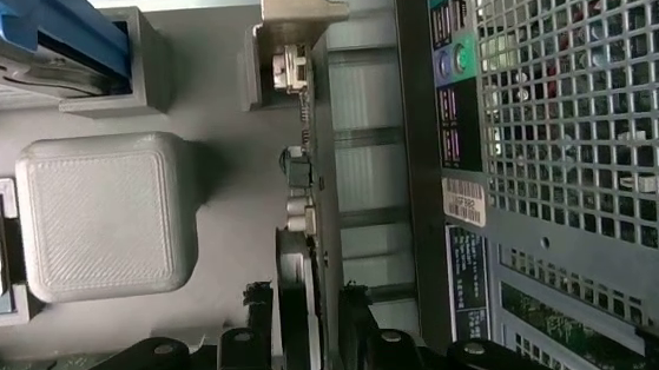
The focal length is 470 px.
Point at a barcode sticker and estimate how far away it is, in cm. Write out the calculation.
Position in the image: (462, 195)
Endpoints: (463, 180), (463, 220)
Apparent size = 220 - 180 = 40 px
True size ≈ 1.8 cm
Depth = focal length · true size / apparent size = 470 · 1.8 / 40 = 21.1 cm
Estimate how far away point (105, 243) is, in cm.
7.8
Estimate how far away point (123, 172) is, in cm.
7.8
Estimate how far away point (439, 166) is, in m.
0.215
